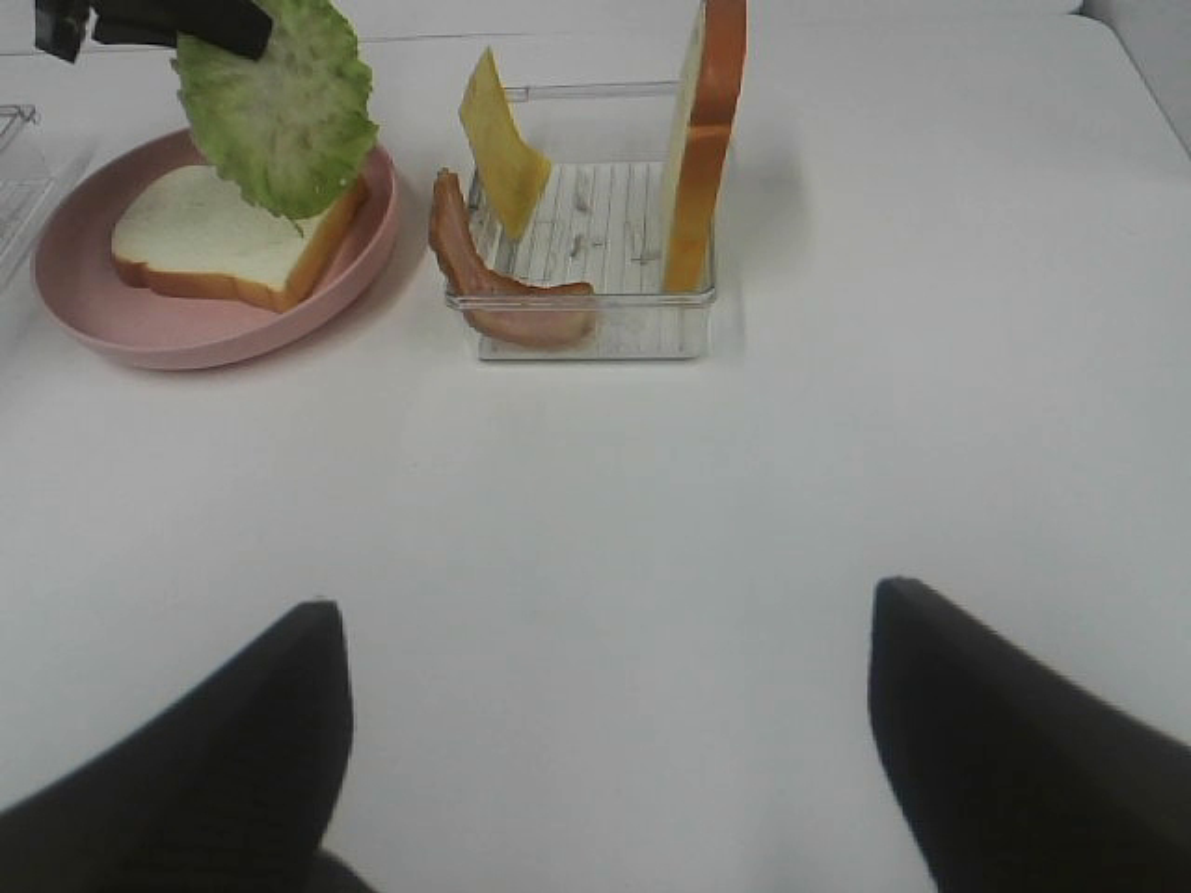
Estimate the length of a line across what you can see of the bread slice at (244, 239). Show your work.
Physical size ~ 12.6 cm
Edges: (114, 228), (337, 247)
Apparent size = sqrt((337 - 114)**2 + (247 - 228)**2) = 224 px
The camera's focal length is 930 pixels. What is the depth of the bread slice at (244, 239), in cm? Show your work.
Distance from the camera = focal length * physical size / apparent size = 930 * 12.6 / 224 = 52.3 cm
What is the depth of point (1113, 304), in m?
0.479
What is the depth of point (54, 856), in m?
0.065
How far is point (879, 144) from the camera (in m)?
0.577
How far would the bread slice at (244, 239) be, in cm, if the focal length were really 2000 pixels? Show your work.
Distance from the camera = focal length * physical size / apparent size = 2000 * 12.6 / 224 = 112.5 cm
